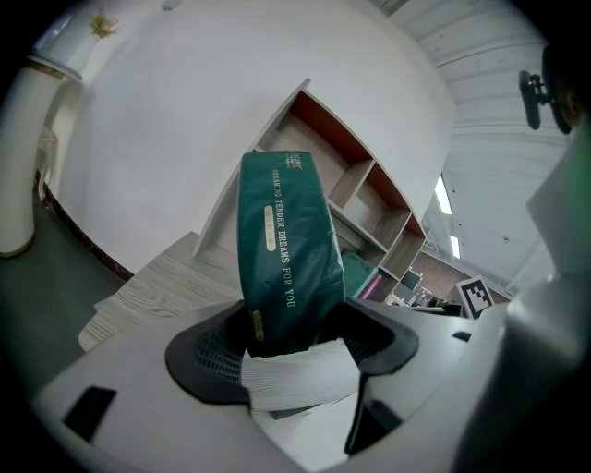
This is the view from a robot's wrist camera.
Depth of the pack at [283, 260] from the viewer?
Around 3.8 inches
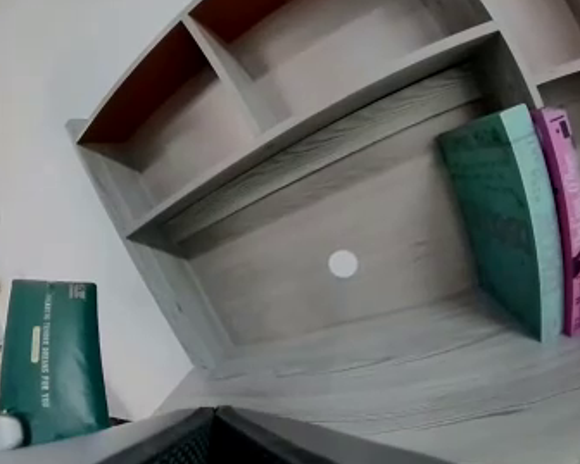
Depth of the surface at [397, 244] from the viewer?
Around 17.2 inches
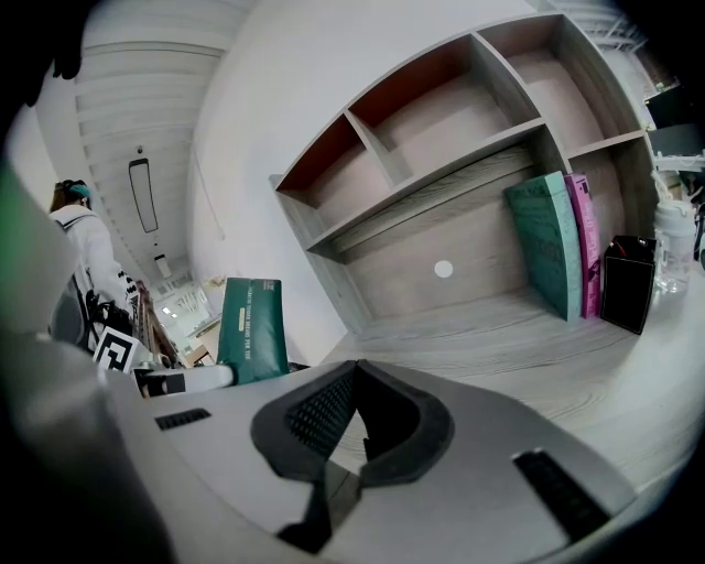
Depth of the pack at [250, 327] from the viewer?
Around 7.0 inches
